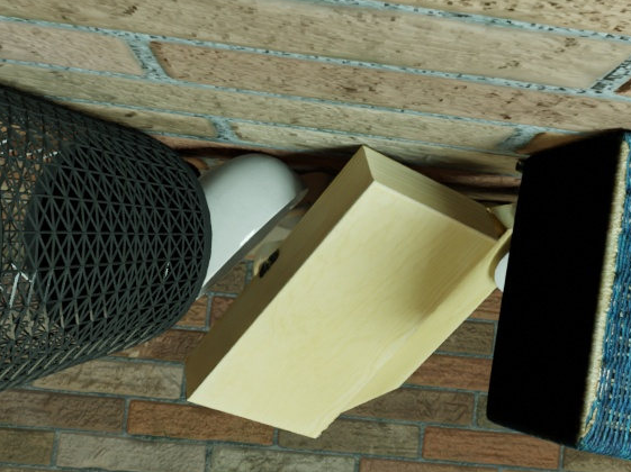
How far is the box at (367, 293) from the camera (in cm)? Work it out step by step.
Edges: (446, 186), (243, 418)
True span ≈ 25.4 cm
Span in pixels = √((446 − 243)² + (418 − 186)²) = 308 px
Focal length ≈ 1030 px
Depth = focal length × true span ÷ span in pixels = 1030 × 25.4 ÷ 308 = 84.9 cm
